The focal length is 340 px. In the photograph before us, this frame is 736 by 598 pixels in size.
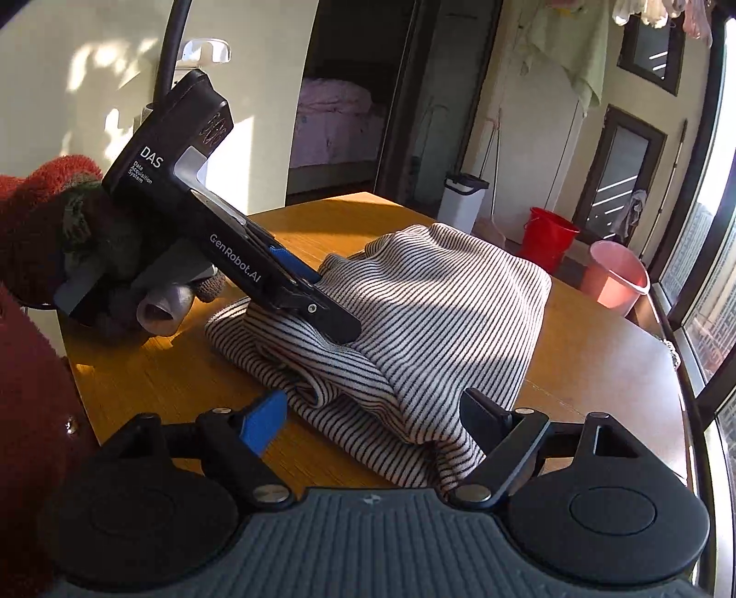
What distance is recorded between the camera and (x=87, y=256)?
0.491ft

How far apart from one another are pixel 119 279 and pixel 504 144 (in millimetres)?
2283

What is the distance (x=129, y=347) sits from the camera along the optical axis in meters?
0.206

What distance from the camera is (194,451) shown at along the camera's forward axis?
3.13 inches

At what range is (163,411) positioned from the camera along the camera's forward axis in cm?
17.7

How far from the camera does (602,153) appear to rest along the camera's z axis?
1653 mm

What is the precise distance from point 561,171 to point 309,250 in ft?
6.881

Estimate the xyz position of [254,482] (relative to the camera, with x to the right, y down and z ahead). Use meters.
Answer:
(-0.023, 0.033, 0.059)

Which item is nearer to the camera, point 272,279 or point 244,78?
point 272,279

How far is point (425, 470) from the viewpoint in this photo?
0.566 feet

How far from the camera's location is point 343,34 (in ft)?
4.421

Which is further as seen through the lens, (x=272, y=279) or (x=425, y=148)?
(x=425, y=148)

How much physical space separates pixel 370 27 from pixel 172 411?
6.373 feet

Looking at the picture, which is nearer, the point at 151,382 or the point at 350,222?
the point at 151,382

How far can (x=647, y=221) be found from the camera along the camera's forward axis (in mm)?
1603

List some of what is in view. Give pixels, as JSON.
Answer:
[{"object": "sweater", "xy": [442, 294]}, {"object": "red sleeve", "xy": [27, 368]}]

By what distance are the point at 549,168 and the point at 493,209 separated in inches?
19.11

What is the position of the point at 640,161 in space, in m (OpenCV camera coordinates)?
(1.700, -0.962, 1.515)
